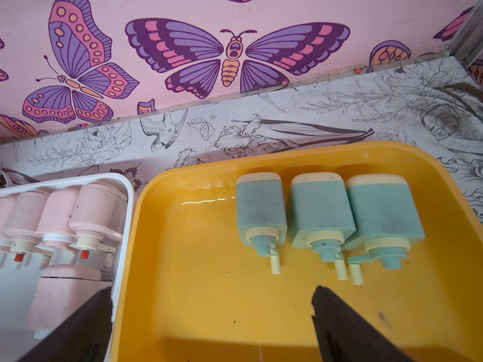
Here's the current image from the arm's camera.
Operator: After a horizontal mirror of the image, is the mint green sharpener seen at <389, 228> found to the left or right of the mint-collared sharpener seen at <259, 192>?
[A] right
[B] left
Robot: [B]
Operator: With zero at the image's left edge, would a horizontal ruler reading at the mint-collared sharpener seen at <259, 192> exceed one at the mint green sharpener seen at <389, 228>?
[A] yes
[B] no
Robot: [B]
